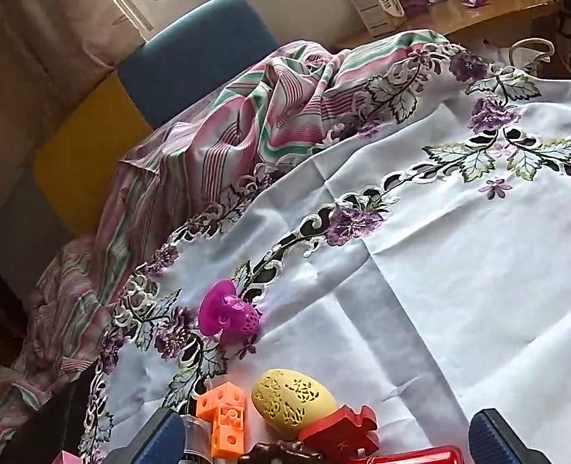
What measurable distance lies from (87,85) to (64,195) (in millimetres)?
315

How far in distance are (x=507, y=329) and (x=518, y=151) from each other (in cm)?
20.1

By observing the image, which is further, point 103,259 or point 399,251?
point 103,259

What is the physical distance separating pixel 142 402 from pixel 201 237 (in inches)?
9.71

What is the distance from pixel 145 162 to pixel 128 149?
0.213 metres

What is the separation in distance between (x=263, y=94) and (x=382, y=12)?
0.522 m

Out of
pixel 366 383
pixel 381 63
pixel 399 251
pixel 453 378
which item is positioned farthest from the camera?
pixel 381 63

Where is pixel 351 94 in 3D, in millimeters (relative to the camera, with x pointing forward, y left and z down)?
(454, -82, -187)

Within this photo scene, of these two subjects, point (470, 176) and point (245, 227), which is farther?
point (245, 227)

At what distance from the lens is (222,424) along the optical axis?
239 millimetres

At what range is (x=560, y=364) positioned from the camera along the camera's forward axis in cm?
15.3

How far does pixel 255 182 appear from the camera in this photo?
502mm

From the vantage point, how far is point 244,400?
26.7 centimetres

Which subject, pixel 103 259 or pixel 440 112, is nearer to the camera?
pixel 440 112

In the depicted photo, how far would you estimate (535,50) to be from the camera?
0.658 metres

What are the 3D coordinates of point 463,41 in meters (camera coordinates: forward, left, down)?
(0.656, -0.372, -0.450)

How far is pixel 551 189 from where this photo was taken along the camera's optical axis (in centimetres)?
24.4

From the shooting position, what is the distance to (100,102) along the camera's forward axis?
0.849m

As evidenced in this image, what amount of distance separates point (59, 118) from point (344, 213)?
1016 millimetres

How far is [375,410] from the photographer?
0.669 feet

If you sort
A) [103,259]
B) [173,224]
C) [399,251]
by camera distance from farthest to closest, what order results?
[103,259] → [173,224] → [399,251]

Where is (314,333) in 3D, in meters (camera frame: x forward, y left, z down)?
(0.282, -0.023, 0.082)

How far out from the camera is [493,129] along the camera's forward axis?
13.32 inches
